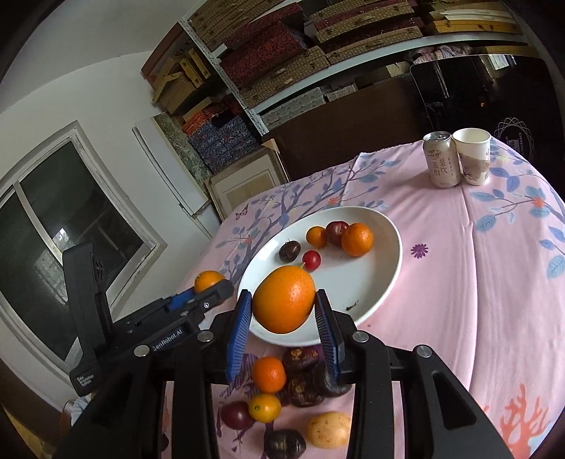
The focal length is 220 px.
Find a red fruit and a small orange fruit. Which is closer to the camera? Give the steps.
Red fruit: at (310, 258), depth ≈ 32.2 cm
Small orange fruit: at (356, 238), depth ≈ 28.1 cm
Depths: 28.1 < 32.2
Closer to the camera: small orange fruit
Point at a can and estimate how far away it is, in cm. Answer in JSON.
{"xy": [440, 150], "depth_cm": 26.0}
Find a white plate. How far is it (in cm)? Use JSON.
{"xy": [363, 281], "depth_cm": 26.3}
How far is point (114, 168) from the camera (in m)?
1.02
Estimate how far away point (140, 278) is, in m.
1.11
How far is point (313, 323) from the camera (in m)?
0.26
